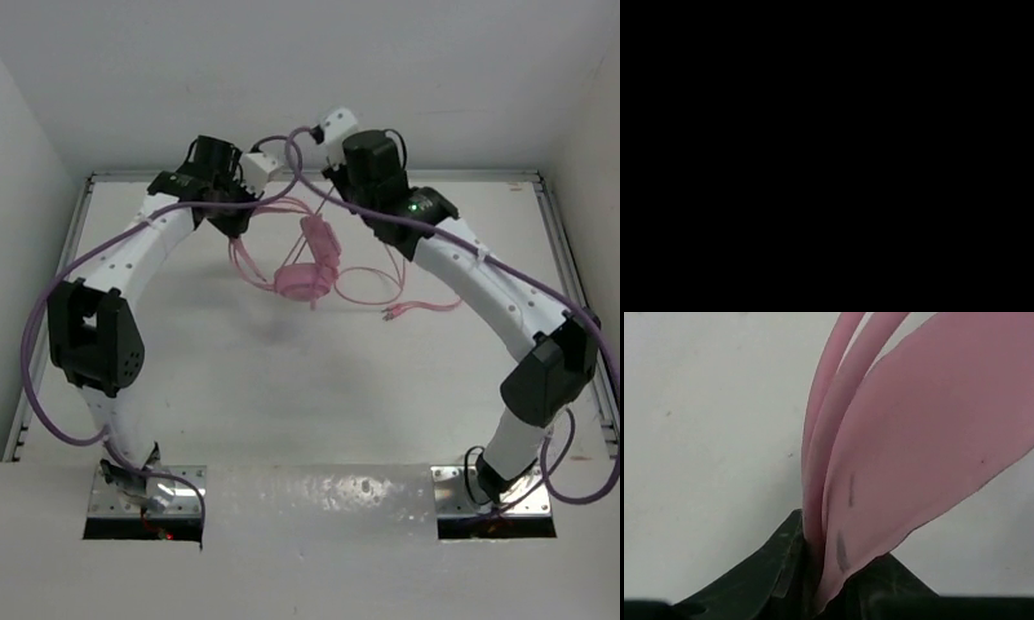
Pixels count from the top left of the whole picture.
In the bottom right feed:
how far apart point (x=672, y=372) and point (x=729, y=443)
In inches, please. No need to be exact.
About 3 in.

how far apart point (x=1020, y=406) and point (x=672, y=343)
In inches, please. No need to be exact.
About 13 in.

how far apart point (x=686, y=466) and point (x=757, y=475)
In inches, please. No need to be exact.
About 2 in.

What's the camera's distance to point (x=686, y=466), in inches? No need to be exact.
About 15 in.

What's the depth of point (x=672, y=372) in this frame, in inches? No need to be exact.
About 14 in.

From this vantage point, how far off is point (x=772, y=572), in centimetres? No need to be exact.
About 9 cm.

